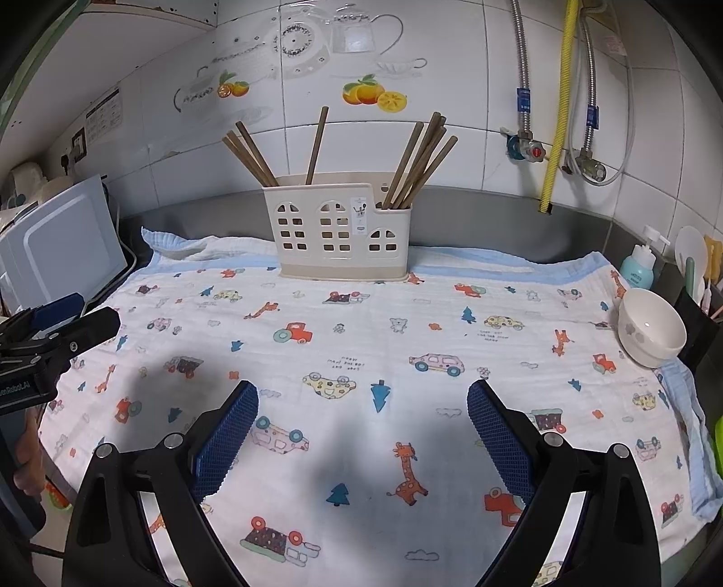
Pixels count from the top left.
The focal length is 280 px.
What's farther from the viewpoint: point column 443, row 108 or point column 138, row 348? point column 443, row 108
Point column 359, row 525 closer than point column 443, row 458? True or false? true
Estimate depth: point column 301, row 284. In mm, please. 391 mm
Of point column 134, row 189 and point column 262, row 379, which is a longer way from the camera? point column 134, row 189
Could you tell me how far apart point column 301, row 284 and point column 262, row 379 really are (mm)? 171 mm
